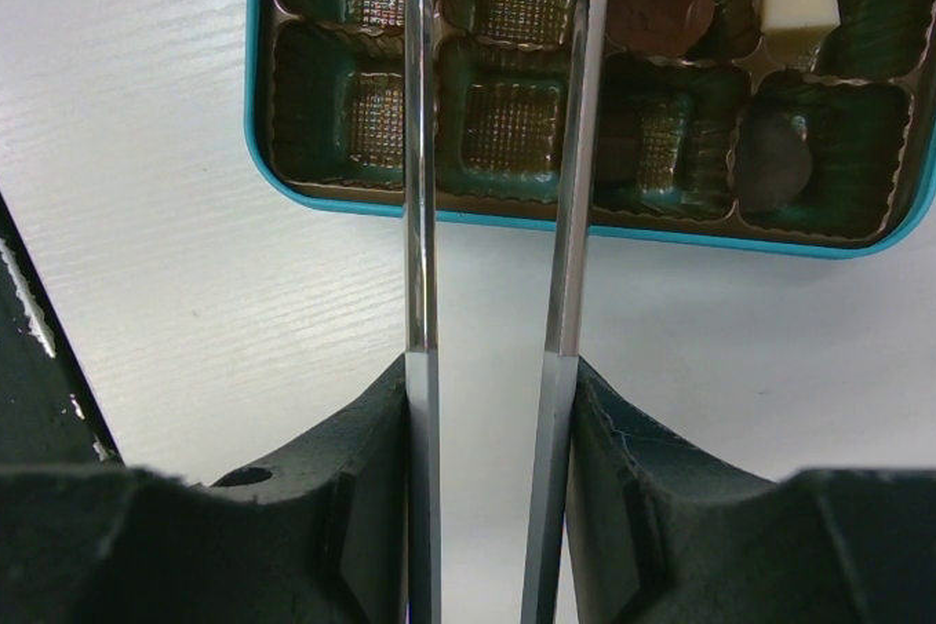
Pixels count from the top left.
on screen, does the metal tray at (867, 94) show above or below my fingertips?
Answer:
The metal tray at (867, 94) appears above the fingertips in the picture.
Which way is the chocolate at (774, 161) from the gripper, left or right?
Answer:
From what I can see, right.
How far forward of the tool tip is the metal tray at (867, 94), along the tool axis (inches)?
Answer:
That'd be 2.5 inches.
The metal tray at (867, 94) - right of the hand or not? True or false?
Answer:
true
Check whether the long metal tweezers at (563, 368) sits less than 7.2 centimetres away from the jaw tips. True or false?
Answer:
true
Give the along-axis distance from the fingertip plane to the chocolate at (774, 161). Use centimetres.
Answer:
Roughly 6.2 centimetres.
